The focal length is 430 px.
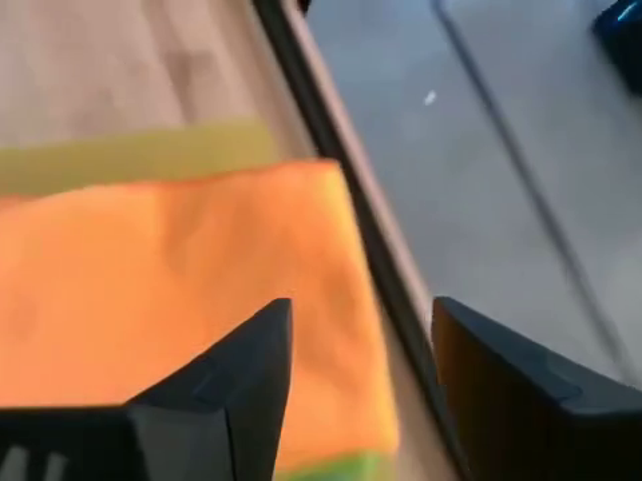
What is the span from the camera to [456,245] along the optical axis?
1.450 metres

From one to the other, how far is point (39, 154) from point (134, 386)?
0.577 ft

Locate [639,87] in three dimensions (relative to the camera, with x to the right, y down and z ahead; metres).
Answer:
(1.495, -0.718, 1.997)

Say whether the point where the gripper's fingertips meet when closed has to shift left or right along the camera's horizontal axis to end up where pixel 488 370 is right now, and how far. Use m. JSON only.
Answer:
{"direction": "right", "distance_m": 0.018}

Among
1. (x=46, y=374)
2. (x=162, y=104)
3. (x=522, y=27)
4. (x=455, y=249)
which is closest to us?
(x=46, y=374)

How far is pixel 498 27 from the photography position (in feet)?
6.178

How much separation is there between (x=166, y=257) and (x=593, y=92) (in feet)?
7.748

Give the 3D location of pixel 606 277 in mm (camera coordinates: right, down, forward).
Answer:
(1107, 143, 1654)

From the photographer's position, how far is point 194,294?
0.672 ft

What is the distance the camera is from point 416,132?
1.538 m

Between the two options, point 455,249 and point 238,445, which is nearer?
point 238,445

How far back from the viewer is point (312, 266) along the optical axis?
21.8 cm

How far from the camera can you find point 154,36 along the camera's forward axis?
32.9 centimetres

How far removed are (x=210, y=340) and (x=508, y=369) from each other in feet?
0.524

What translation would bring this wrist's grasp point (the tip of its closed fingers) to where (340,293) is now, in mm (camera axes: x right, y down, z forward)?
(-2, 8, 111)

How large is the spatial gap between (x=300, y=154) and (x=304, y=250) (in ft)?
0.478

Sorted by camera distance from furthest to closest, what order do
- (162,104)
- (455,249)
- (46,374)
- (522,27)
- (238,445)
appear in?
1. (522,27)
2. (455,249)
3. (162,104)
4. (46,374)
5. (238,445)

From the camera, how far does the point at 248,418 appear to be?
66mm

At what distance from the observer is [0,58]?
28.2 cm

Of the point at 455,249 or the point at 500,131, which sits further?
the point at 500,131

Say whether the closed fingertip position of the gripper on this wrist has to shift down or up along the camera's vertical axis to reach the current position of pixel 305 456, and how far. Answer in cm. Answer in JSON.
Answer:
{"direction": "down", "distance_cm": 8.2}

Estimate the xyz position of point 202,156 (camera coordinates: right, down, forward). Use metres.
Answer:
(-0.085, -0.060, 0.312)

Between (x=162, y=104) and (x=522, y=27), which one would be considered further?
(x=522, y=27)

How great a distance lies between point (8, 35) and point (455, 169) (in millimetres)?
1450

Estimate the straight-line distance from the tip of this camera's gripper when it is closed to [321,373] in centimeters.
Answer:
11.4

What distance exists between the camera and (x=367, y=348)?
0.727 feet
